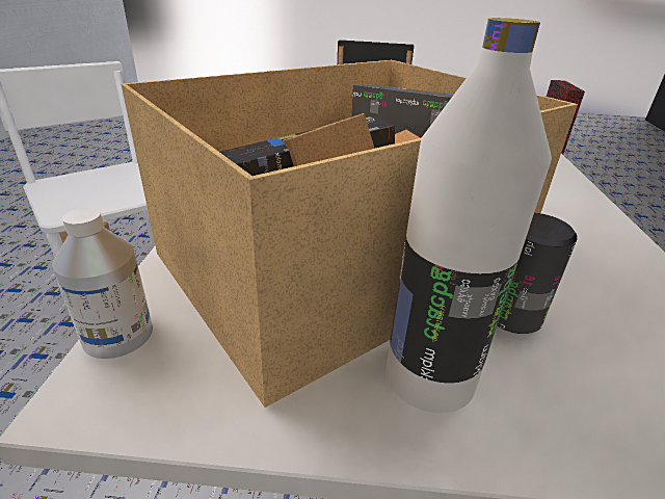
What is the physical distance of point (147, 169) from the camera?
489mm

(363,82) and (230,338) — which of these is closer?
(230,338)

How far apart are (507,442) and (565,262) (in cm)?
18.5

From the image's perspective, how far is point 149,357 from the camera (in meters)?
0.432

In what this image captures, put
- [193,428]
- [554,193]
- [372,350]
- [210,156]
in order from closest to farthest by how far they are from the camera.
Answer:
[210,156] < [193,428] < [372,350] < [554,193]

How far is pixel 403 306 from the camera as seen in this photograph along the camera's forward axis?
36.0 cm

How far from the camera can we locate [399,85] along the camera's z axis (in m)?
0.672

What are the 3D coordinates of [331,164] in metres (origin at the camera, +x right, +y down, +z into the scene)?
(0.000, -0.060, 0.304)

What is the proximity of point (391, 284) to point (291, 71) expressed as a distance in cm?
33.4

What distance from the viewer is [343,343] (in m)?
0.416

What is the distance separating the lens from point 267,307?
331mm

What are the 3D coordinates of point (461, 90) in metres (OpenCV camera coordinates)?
(0.084, -0.102, 0.279)

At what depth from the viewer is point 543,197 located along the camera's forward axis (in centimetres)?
53.3

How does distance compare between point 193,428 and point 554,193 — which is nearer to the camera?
point 193,428

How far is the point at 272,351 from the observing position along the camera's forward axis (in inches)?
14.12

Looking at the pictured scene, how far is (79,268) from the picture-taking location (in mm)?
376

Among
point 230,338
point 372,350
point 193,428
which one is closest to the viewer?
point 193,428

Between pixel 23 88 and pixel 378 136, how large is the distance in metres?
1.566

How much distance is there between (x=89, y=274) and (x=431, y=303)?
0.292 metres

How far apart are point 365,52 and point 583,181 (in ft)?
6.057

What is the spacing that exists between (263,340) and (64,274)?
187 millimetres

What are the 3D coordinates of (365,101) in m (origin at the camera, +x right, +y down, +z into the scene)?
(0.044, -0.198, 0.578)
